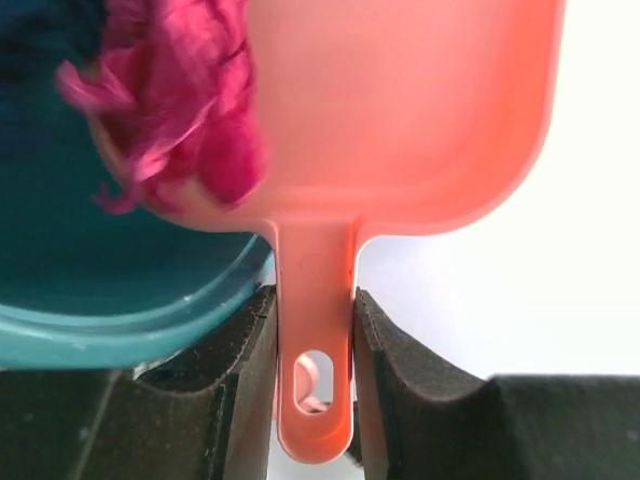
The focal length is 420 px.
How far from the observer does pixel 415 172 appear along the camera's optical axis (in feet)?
0.475

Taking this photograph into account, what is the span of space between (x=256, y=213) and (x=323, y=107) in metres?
0.042

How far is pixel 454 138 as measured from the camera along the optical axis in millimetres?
142

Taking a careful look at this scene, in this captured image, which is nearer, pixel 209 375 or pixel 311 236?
pixel 209 375

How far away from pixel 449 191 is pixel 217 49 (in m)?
0.086

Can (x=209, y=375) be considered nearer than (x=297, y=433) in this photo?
Yes

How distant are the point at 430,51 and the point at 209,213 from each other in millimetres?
90

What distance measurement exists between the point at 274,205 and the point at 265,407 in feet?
0.210

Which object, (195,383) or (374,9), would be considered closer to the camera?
(195,383)

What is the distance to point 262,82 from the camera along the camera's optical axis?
0.140 meters

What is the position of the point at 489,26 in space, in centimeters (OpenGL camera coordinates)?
(5.5, 6.9, -13.5)

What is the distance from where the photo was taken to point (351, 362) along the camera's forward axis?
0.137 metres

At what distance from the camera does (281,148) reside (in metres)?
0.143

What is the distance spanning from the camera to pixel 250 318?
0.351ft

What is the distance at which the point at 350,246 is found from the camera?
13.2cm

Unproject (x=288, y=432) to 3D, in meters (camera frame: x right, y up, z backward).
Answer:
(-0.010, -0.063, -0.138)

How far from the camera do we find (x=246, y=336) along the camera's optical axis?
0.095m

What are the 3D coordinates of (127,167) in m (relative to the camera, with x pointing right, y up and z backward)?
(-0.059, 0.022, -0.129)

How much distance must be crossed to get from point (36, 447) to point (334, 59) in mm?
135

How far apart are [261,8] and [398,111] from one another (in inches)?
2.17

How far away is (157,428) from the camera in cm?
4.4
